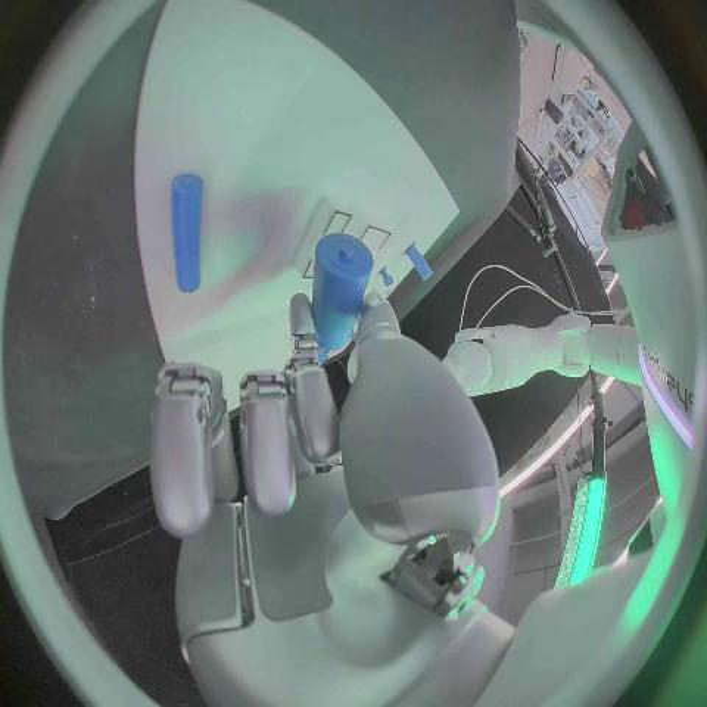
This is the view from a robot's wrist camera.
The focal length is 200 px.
Depth estimate for the blue rod at [189, 227], please.
=> 64mm
Depth estimate for the spot at pixel [258, 287], please.
=> 149mm
Depth estimate for the spot at pixel [267, 224], please.
=> 110mm
Depth estimate for the spot at pixel [349, 183], please.
=> 123mm
Depth estimate for the spot at pixel [224, 364], please.
=> 198mm
Depth estimate for the spot at pixel [419, 312], please.
=> 718mm
